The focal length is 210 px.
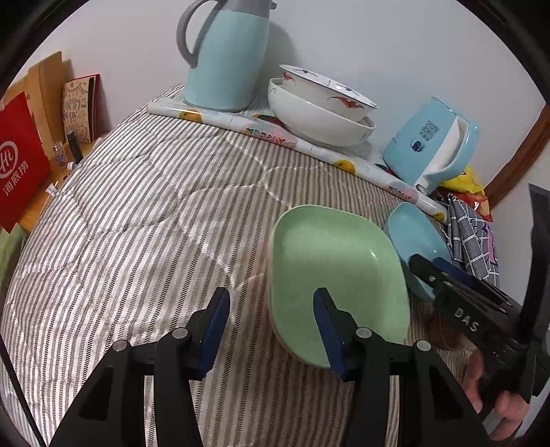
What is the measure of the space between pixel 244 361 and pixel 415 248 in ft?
0.91

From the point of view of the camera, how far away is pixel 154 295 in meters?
0.14

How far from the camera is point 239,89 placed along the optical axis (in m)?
0.28

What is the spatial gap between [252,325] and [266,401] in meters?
0.07

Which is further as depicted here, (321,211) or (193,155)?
(193,155)

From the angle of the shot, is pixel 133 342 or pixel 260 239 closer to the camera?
pixel 133 342

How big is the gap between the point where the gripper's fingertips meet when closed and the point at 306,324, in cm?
5.0

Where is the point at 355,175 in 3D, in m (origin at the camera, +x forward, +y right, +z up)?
(0.306, 0.134, 0.101)

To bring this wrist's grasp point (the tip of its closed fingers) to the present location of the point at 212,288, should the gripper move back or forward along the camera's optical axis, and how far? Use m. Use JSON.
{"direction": "forward", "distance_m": 0.033}

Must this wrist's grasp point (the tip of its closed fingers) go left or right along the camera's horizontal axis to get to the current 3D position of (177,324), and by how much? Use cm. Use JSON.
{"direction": "left", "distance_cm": 7.1}

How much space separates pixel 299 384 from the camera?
0.14 meters

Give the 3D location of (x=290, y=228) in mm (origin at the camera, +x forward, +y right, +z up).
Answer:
(187, 17, 10)

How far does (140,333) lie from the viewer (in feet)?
0.41

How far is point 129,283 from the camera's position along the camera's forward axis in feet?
0.46

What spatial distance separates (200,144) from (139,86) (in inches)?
14.63

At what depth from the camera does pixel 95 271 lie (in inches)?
5.27

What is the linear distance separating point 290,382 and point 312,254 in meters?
0.11

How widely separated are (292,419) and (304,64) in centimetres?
53.8

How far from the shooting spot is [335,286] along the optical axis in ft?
0.60

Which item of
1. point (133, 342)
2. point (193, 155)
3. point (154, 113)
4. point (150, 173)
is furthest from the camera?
point (154, 113)

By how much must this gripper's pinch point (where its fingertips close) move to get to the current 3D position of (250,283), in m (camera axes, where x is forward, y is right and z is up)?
(0.045, -0.018, -0.003)

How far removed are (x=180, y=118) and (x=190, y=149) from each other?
0.268ft

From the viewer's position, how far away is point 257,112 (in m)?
0.34

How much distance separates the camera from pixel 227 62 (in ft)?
0.75

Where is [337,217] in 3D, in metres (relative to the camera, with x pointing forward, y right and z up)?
(0.199, 0.064, 0.021)

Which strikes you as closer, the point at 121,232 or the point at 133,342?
the point at 133,342

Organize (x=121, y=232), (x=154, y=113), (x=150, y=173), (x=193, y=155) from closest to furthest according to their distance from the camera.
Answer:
(x=121, y=232) → (x=150, y=173) → (x=193, y=155) → (x=154, y=113)
